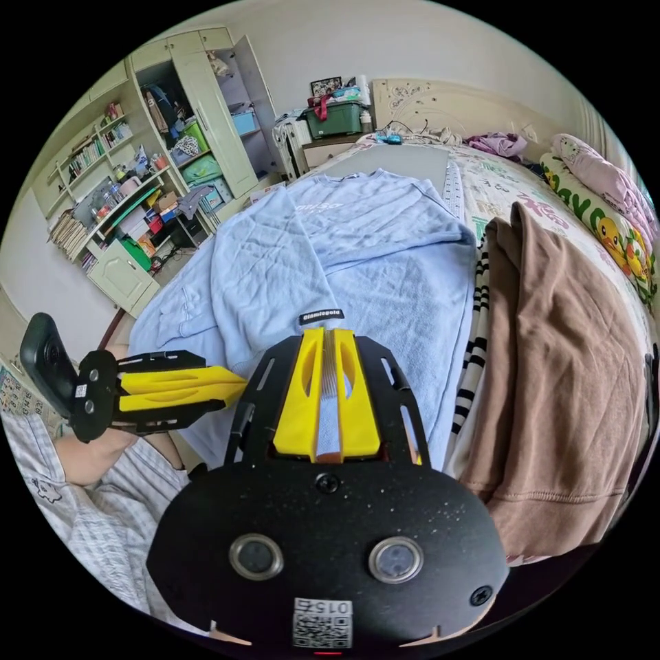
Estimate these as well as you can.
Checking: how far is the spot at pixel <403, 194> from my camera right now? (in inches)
13.9 inches.

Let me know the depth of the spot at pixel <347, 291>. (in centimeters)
24.0 centimeters.

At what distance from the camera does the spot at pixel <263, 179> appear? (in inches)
76.9 inches.

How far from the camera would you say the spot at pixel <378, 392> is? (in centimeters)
7.7 centimeters.

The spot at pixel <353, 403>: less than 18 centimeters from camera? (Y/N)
Y.

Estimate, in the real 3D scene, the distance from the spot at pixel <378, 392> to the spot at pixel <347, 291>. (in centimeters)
18.1 centimeters.

